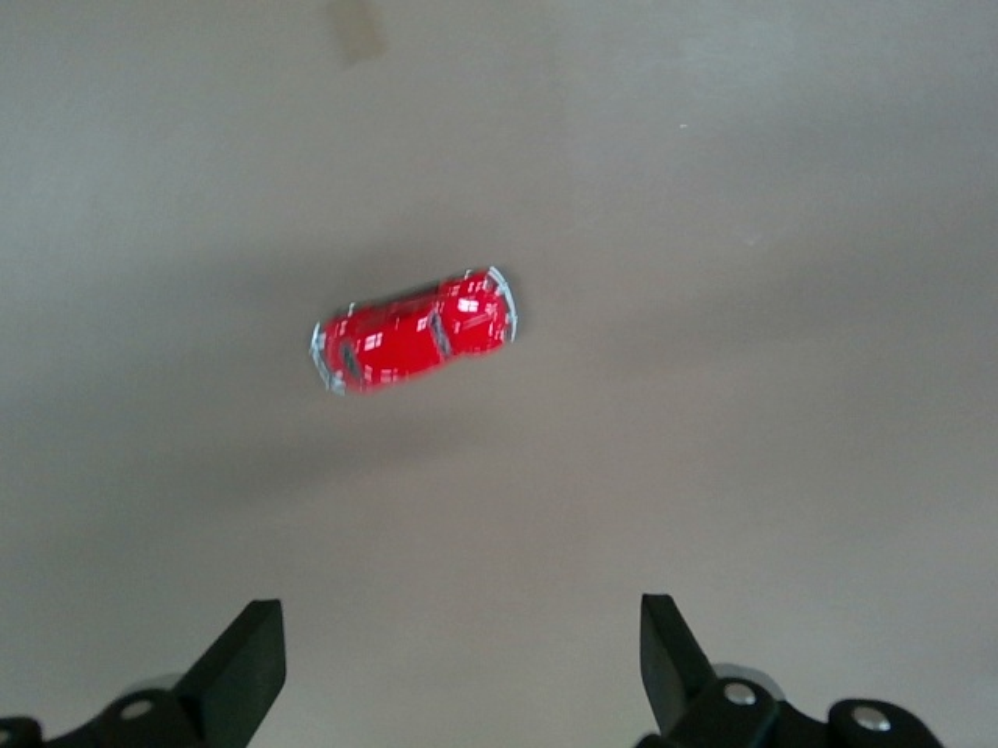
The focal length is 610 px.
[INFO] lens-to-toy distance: 13 inches.
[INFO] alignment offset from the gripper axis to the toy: Left by 1 inch / up by 3 inches.
